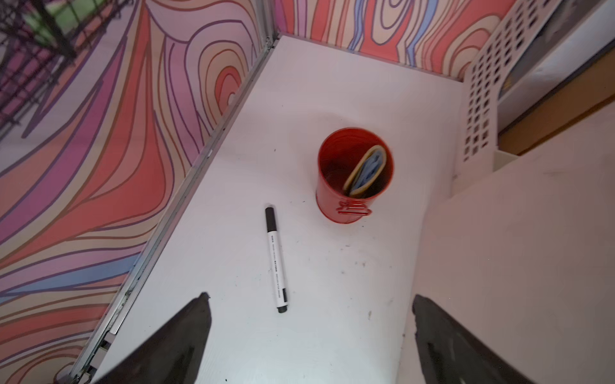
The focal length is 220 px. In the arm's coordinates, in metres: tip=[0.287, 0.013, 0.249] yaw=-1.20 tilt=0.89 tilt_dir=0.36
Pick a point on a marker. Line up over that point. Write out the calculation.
Marker: at (270, 215)
Going straight down, the gripper lands at: (306, 298)
Error right in the picture ≈ -0.058 m
Error up in the picture ≈ 0.116 m
Picture right, in the arm's axes = (cos(yaw), sin(yaw)) = (cos(-1.20), sin(-1.20)) = (0.362, -0.932)
Picture up, in the arm's axes = (-sin(yaw), cos(yaw)) = (0.932, 0.362)
Move = error right × picture right + error up × picture up = -0.058 × (0.362, -0.932) + 0.116 × (0.932, 0.362) = (0.087, 0.096) m
Target = tip + move = (0.287, 0.013) + (0.087, 0.096) = (0.374, 0.109) m
Length of the move = √(0.087² + 0.096²) = 0.130 m
Lined up before the move (within 0.02 m)? 0.130 ≥ 0.02, so no
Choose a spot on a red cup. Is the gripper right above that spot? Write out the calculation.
Red cup: at (347, 144)
Going straight down, the gripper lands at: (306, 298)
Error right in the picture ≈ 0.057 m
Error up in the picture ≈ 0.183 m
Picture right, in the arm's axes = (cos(yaw), sin(yaw)) = (cos(-1.20), sin(-1.20)) = (0.362, -0.932)
Picture up, in the arm's axes = (-sin(yaw), cos(yaw)) = (0.932, 0.362)
Move = error right × picture right + error up × picture up = 0.057 × (0.362, -0.932) + 0.183 × (0.932, 0.362) = (0.191, 0.013) m
Target = tip + move = (0.287, 0.013) + (0.191, 0.013) = (0.478, 0.026) m
Length of the move = √(0.191² + 0.013²) = 0.191 m
Lined up (within 0.02 m)? 0.191 ≥ 0.02, so no
